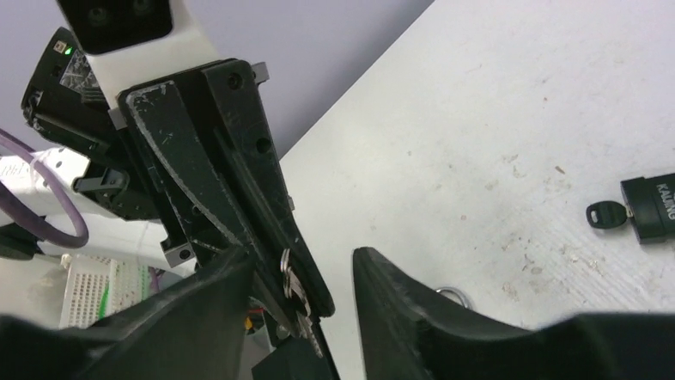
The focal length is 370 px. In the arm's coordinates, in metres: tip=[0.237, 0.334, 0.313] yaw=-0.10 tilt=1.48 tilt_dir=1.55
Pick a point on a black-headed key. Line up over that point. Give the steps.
Black-headed key: at (604, 213)
Where the gripper would land: (309, 255)
Offset right in the image ≈ 0.105 m
Offset up in the image ≈ 0.109 m
Image right, in the arm's axes = (cos(yaw), sin(yaw)) = (cos(-0.10), sin(-0.10)) = (0.995, -0.100)
Image up, in the arm's axes = (-sin(yaw), cos(yaw)) = (0.100, 0.995)
Move = offset right × image right + offset up × image up = 0.105 × (0.995, -0.100) + 0.109 × (0.100, 0.995) = (0.115, 0.098) m
New position = tip + move = (0.237, 0.334) + (0.115, 0.098) = (0.352, 0.432) m
Length of the move = √(0.115² + 0.098²) = 0.151 m
Lined up before the move (within 0.02 m)? 0.151 ≥ 0.02, so no
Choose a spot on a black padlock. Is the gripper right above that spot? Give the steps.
Black padlock: at (649, 209)
Where the gripper would land: (309, 255)
Offset right in the image ≈ 0.134 m
Offset up in the image ≈ 0.098 m
Image right, in the arm's axes = (cos(yaw), sin(yaw)) = (cos(-0.10), sin(-0.10)) = (0.995, -0.100)
Image up, in the arm's axes = (-sin(yaw), cos(yaw)) = (0.100, 0.995)
Move = offset right × image right + offset up × image up = 0.134 × (0.995, -0.100) + 0.098 × (0.100, 0.995) = (0.143, 0.084) m
New position = tip + move = (0.237, 0.334) + (0.143, 0.084) = (0.380, 0.418) m
Length of the move = √(0.143² + 0.084²) = 0.166 m
Lined up (within 0.02 m)? 0.166 ≥ 0.02, so no
